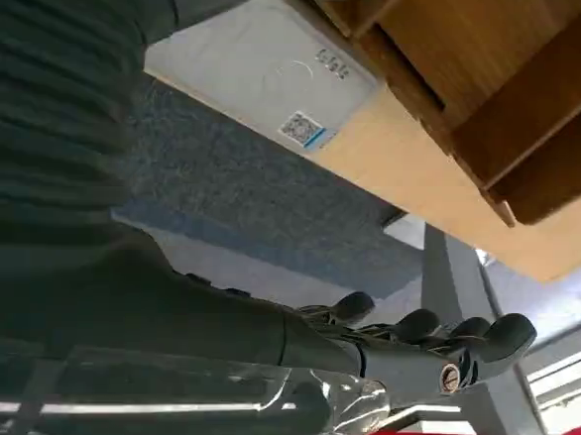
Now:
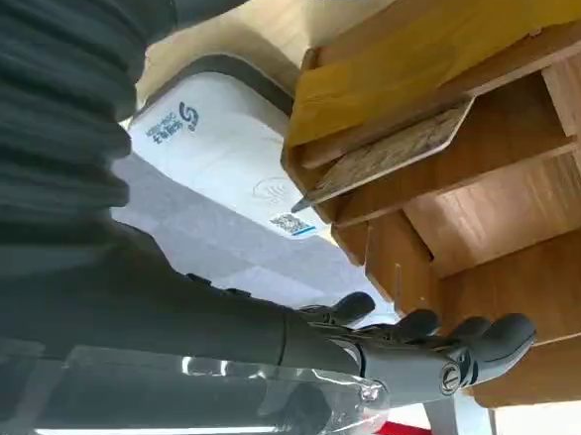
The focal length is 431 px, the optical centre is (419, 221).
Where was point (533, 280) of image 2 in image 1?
[541, 82]
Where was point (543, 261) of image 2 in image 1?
[545, 64]
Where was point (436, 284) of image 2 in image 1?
[453, 132]
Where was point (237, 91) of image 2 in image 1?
out of view
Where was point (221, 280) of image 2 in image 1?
hidden
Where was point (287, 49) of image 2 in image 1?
out of view
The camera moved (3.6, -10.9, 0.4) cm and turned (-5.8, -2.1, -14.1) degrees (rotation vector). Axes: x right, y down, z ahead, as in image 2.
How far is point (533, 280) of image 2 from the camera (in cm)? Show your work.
In image 1: (541, 82)
Lens distortion: small
Corrected for the turn = (541, 82) rotated by (5.8, 2.1, 14.1) degrees = (600, 69)
Parallax in y = 69 - 280 = -211 px
Pixels from centre = 69 - 221 = -152 px
Depth = (focal length * move down - pixels from centre * move ahead) / parallax = (431 * (-10.9) - (-152) * 0.4) / (-211) = (-4697.9 - (-60.8)) / (-211) = -4637.1 / (-211) = 22.0 cm
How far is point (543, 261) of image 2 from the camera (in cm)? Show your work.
In image 1: (545, 64)
Lens distortion: small
Corrected for the turn = (545, 64) rotated by (5.8, 2.1, 14.1) degrees = (610, 51)
Parallax in y = 51 - 261 = -210 px
Pixels from centre = 51 - 221 = -170 px
Depth = (focal length * move down - pixels from centre * move ahead) / parallax = (431 * (-10.9) - (-170) * 0.4) / (-210) = (-4697.9 - (-68)) / (-210) = -4629.9 / (-210) = 22.0 cm
